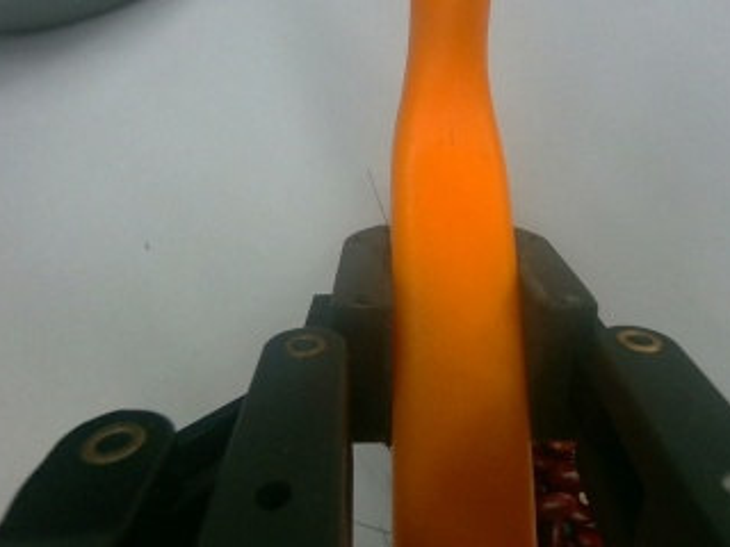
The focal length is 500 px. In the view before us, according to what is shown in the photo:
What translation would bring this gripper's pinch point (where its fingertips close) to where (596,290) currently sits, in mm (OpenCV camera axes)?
(57, -3, 43)

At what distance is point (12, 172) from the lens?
210mm

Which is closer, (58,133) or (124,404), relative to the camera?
(124,404)

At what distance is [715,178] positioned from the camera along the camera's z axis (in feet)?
0.52

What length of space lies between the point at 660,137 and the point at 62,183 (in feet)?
0.74

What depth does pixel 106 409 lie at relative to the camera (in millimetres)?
173

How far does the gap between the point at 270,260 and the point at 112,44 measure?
0.13m

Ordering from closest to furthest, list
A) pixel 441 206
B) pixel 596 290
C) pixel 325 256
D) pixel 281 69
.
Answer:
pixel 441 206
pixel 596 290
pixel 325 256
pixel 281 69

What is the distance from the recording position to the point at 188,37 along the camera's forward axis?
214 millimetres

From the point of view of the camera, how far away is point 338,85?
194mm

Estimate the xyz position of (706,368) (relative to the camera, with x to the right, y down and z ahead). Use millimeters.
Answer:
(104, 29, 142)

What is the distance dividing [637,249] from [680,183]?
2.9 cm

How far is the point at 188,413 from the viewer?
167mm

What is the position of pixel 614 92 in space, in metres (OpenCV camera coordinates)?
(0.091, -0.066, 0.173)

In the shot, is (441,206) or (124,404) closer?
(441,206)

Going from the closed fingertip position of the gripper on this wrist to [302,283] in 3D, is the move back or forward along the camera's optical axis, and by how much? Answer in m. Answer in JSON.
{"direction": "forward", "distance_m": 0.062}

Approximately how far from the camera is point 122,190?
19.8 centimetres

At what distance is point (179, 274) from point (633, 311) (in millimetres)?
155

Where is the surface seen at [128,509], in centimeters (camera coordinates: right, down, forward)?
(-2.4, 2.4, 5.3)

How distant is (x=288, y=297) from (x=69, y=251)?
0.291 feet

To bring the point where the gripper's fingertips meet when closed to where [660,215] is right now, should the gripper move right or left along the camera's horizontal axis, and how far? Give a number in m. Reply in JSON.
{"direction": "right", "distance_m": 0.080}

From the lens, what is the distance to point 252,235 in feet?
0.60

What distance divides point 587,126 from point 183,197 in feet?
0.49

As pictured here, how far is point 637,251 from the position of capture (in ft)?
0.51

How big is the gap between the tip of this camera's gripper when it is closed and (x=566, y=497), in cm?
6.3

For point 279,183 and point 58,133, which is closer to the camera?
point 279,183

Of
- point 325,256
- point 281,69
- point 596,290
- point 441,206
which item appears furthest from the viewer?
point 281,69
